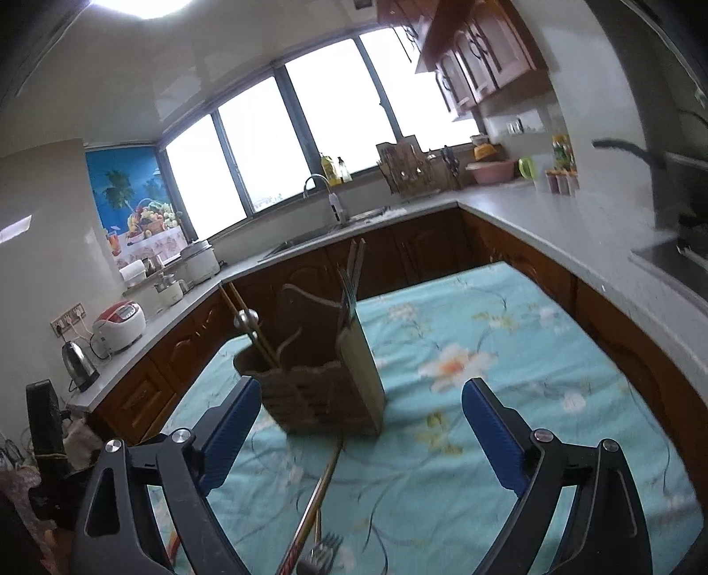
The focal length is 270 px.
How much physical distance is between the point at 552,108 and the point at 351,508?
5.011 ft

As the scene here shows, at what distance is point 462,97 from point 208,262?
2.138 metres

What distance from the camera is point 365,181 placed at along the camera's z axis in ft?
6.333

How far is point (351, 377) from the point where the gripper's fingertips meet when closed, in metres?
0.118

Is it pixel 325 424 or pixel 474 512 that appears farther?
pixel 325 424

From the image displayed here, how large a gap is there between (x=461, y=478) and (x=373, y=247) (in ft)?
4.382

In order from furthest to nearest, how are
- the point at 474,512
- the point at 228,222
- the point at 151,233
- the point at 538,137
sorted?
the point at 228,222, the point at 151,233, the point at 538,137, the point at 474,512

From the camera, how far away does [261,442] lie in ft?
1.043

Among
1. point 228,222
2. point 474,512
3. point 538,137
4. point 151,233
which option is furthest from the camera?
point 228,222

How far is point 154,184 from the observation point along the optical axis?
1.742 metres

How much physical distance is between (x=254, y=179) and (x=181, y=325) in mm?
1499

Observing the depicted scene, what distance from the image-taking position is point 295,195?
6.672ft

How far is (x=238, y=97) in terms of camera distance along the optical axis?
173.1 cm

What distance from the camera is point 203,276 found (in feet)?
5.904

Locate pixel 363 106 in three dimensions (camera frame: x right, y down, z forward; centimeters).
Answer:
(3.7, -160.9, 181.4)

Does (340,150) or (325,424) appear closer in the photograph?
(325,424)

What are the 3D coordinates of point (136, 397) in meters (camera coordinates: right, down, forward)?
(-0.951, 0.410, 0.819)

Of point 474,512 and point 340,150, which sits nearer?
point 474,512

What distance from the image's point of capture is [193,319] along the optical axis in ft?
4.288

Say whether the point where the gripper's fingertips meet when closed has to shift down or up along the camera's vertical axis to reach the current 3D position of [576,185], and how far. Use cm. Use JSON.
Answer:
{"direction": "up", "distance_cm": 43.8}

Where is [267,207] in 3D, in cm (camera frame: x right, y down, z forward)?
(-76.2, -78.7, 208.1)

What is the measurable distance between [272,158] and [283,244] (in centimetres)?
79.8

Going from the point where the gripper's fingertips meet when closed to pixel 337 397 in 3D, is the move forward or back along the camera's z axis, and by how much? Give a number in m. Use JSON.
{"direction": "forward", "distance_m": 0.130}

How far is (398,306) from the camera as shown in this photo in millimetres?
510

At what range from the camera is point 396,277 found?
1510mm

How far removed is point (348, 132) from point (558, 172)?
1.724m

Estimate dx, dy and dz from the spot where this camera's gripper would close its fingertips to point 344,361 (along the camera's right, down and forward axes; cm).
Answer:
(-1.3, 1.6, 10.6)
